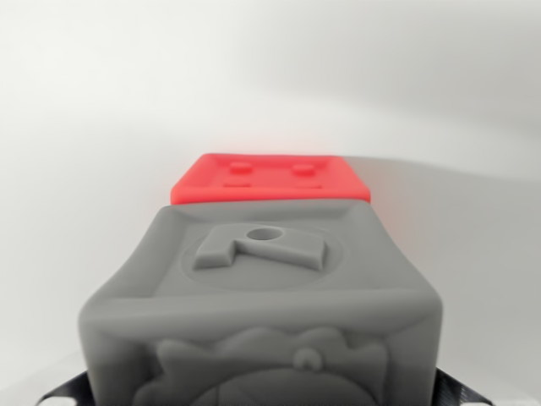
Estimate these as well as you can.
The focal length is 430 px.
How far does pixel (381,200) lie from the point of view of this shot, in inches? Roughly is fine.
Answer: 7
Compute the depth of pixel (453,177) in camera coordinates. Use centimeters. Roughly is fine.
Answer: 16
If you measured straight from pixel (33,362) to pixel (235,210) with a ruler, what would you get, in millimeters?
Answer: 146
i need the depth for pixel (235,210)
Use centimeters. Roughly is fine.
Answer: 10
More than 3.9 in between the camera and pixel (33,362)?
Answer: yes
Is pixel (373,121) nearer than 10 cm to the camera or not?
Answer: no
